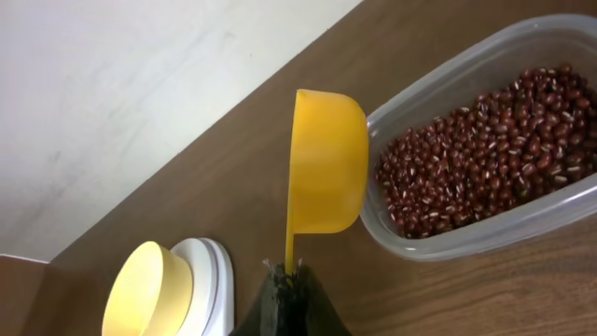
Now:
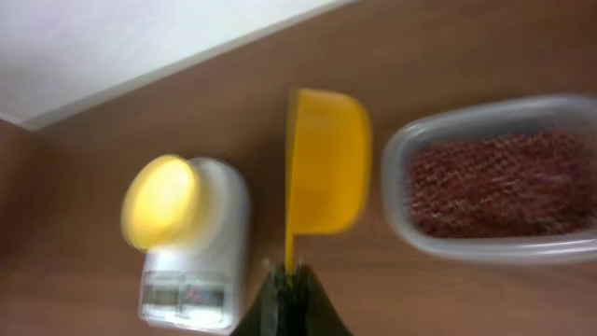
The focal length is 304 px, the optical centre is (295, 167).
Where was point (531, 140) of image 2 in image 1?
[501, 91]
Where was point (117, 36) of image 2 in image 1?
[103, 150]
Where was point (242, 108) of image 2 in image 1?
[220, 180]
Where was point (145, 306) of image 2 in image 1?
out of view
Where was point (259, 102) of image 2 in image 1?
[235, 168]
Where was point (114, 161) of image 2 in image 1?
[113, 272]
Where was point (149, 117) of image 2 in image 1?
[143, 218]
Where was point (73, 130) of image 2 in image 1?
[81, 253]
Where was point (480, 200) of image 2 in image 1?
[470, 176]
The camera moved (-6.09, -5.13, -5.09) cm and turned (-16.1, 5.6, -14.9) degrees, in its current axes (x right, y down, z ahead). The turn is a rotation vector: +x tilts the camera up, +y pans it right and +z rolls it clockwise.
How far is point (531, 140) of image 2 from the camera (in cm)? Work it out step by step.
In image 1: (501, 91)
Lens distortion: small
Corrected for the turn = (501, 91) rotated by (16.1, -5.6, 14.9) degrees = (500, 57)
Disparity in y = 57 − 140 = -83 px
Pixels from centre = 57 − 167 = -110 px
Depth = (focal length × move down − pixels from centre × move ahead) / disparity = (304 × (-5.13) − (-110) × (-5.09)) / (-83) = (-1559.52 − 559.9) / (-83) = -2119.42 / (-83) = 25.5 cm
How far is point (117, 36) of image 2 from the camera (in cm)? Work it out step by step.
In image 1: (103, 150)
Lens distortion: small
Corrected for the turn = (103, 150) rotated by (16.1, -5.6, 14.9) degrees = (64, -6)
Disparity in x = 64 − 117 = -53 px
Pixels from centre = 64 − 295 = -231 px
Depth = (focal length × move right − pixels from centre × move ahead) / disparity = (304 × (-6.09) − (-231) × (-5.09)) / (-53) = (-1851.36 − 1175.79) / (-53) = -3027.15 / (-53) = 57.1 cm
